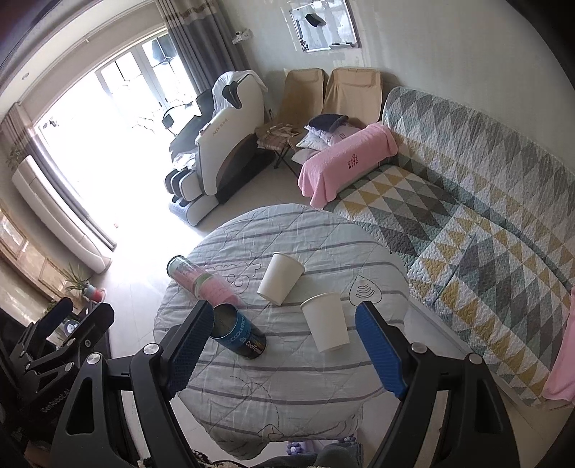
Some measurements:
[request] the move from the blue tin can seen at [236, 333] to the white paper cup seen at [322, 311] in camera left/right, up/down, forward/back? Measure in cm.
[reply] right: 13.4 cm, up: 3.0 cm and forward: 2.7 cm
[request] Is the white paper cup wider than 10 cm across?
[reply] nope
